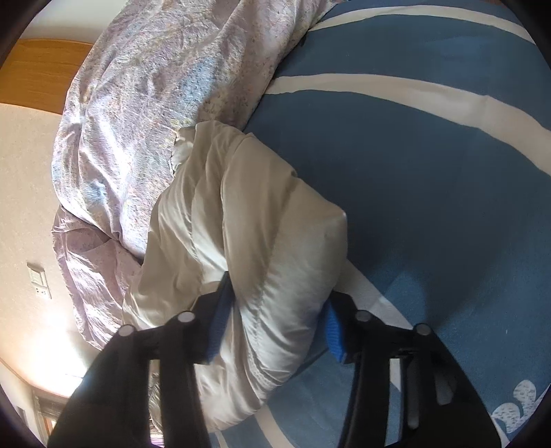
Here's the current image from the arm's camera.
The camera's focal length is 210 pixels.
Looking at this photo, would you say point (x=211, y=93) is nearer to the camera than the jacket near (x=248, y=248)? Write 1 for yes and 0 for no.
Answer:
0
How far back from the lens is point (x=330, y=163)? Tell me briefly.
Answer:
Approximately 140 millimeters.
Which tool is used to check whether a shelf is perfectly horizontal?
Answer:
a spirit level
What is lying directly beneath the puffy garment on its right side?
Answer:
a blue sheet with white stripes
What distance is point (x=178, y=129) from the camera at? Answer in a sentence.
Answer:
It's roughly 227 millimeters from the lens.
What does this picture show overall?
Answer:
A fisheye view shows dark gripper fingers over a puffy cream garment on a bed with a blue sheet with white stripes, beside a crumpled pale patterned cover.
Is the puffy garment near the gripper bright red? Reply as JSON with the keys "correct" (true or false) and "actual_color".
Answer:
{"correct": false, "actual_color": "cream"}
